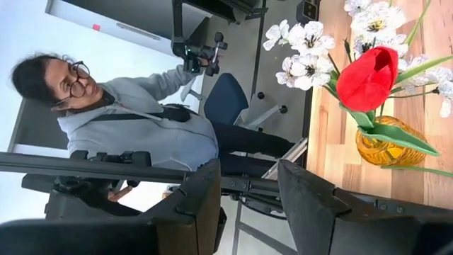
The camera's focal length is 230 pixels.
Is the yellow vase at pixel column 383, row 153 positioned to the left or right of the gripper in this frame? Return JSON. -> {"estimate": "right"}
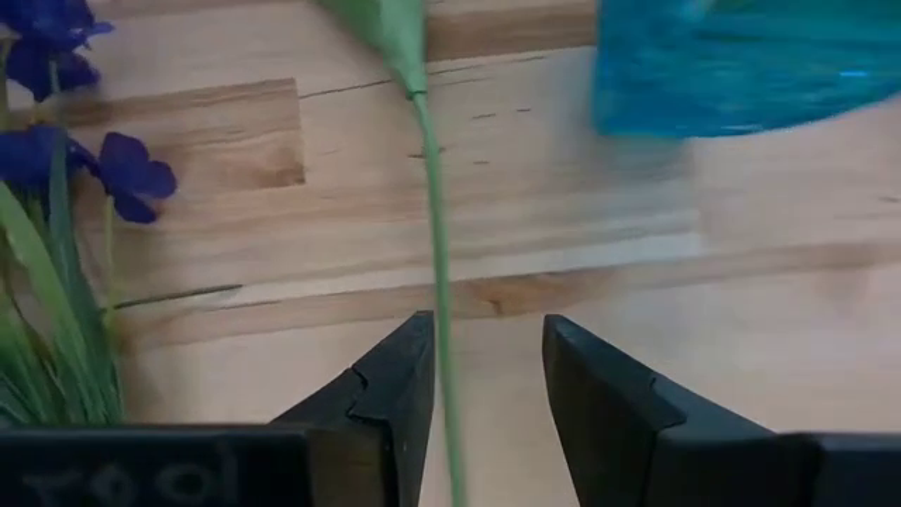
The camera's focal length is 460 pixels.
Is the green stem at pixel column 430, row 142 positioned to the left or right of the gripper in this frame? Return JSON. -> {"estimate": "left"}
